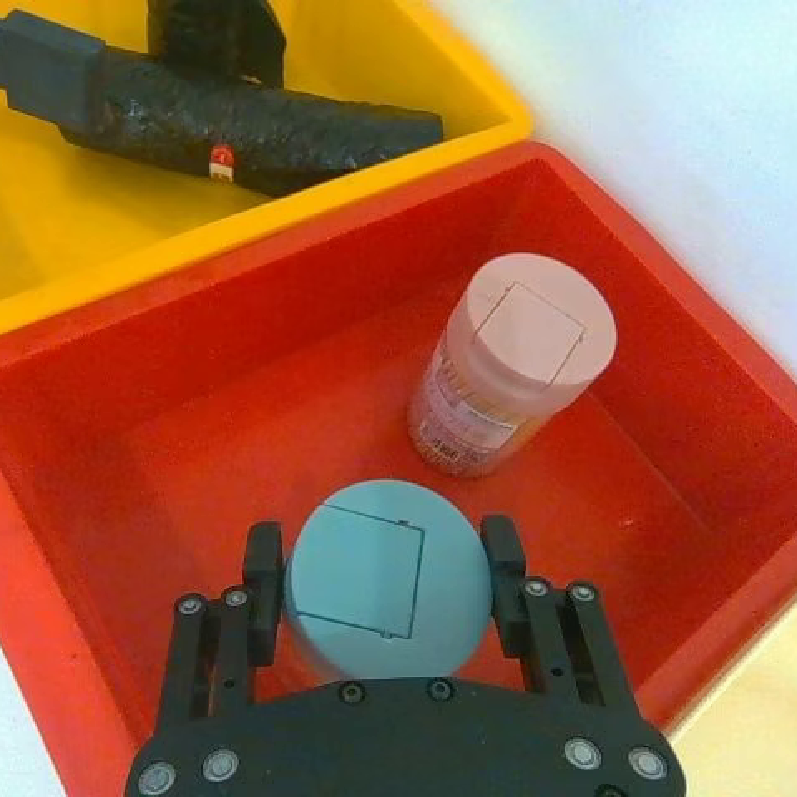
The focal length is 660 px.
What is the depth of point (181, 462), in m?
0.240
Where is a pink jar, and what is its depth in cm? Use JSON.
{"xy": [508, 366], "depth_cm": 19.1}
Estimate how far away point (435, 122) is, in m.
0.279
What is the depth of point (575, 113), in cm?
27.0
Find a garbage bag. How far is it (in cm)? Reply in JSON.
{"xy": [256, 123], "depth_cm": 27.9}
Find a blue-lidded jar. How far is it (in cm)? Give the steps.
Pixel: (379, 573)
Edges: (284, 579), (488, 579)
Size in the image = 488 - 284 = 204 px
Real size ≈ 4.8 cm
Depth = focal length · real size / size in the image = 660 · 4.8 / 204 = 15.5 cm
